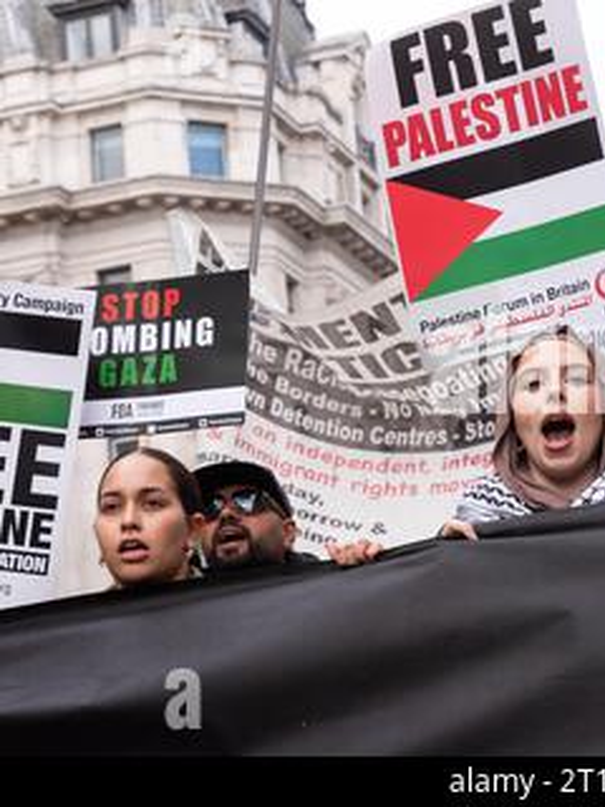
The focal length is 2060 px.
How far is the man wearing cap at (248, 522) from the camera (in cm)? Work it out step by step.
Endpoints: (203, 557), (316, 557)
Real size ~ 25.1 cm
Size in the image = 316 - 203 = 113 px
Depth = focal length * real size / size in the image = 2060 * 25.1 / 113 = 457.6 cm
